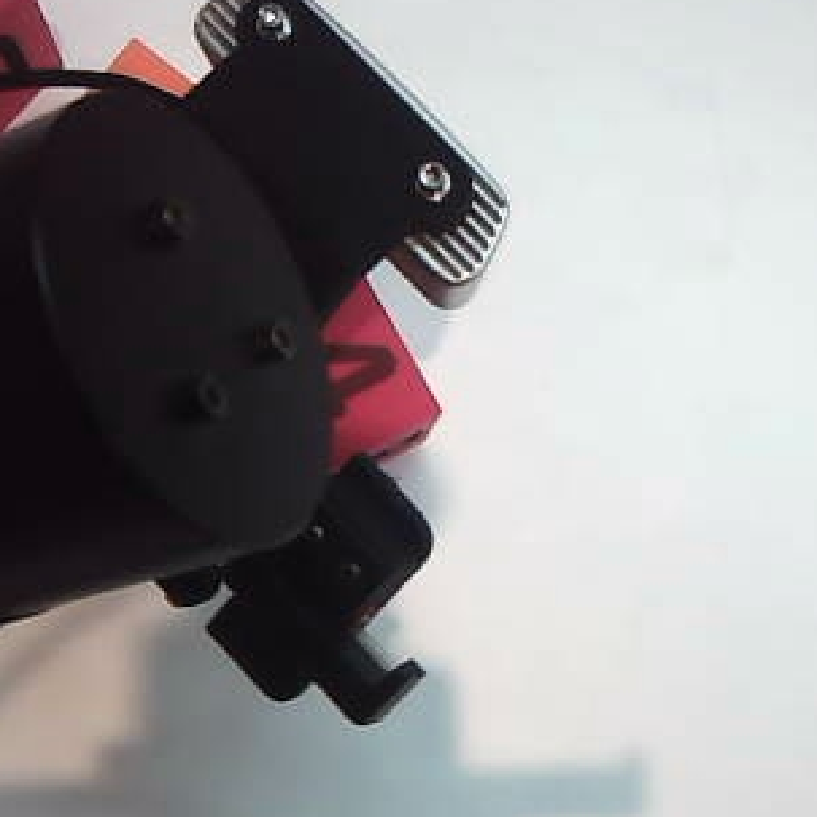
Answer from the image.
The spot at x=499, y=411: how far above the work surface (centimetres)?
~0.0cm
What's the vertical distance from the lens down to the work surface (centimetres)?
~39.4cm
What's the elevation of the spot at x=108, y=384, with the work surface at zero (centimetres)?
~24.9cm
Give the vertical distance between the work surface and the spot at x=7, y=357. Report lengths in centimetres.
~25.3cm
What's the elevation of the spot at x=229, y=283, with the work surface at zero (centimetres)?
~22.3cm
